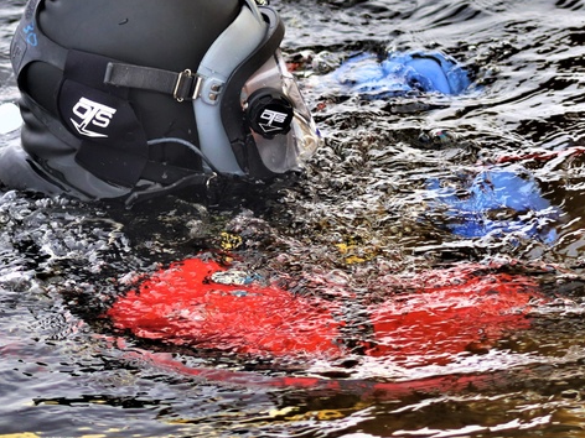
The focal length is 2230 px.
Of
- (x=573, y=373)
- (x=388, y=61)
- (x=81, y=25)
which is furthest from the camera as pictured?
(x=388, y=61)

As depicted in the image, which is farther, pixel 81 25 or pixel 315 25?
pixel 315 25

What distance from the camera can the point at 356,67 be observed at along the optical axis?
26.0 ft

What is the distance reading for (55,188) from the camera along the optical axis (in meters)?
6.48

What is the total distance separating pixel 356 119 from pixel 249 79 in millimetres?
1593

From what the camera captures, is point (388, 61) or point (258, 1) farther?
point (388, 61)

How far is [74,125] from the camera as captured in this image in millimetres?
6050

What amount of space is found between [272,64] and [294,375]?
118 centimetres

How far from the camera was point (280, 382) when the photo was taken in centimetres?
524

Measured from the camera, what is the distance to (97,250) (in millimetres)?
6351

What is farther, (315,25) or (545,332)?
(315,25)

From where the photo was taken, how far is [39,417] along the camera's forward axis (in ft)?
17.0

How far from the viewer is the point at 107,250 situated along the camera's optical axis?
6.34 metres

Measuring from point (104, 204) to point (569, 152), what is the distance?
150 centimetres

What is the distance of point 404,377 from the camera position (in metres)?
5.15

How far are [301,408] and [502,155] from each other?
2.21 m

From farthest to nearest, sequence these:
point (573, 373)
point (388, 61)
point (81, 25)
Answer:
1. point (388, 61)
2. point (81, 25)
3. point (573, 373)

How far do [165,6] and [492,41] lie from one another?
3049 millimetres

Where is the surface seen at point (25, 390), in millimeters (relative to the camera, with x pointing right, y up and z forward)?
(-650, -418, 5403)

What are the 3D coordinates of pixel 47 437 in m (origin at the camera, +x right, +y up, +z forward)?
(-0.55, -0.49, 5.00)

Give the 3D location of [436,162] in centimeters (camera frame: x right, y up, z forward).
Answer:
(45, 18, 703)

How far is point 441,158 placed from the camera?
7.07 metres

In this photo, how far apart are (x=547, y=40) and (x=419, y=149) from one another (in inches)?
63.7
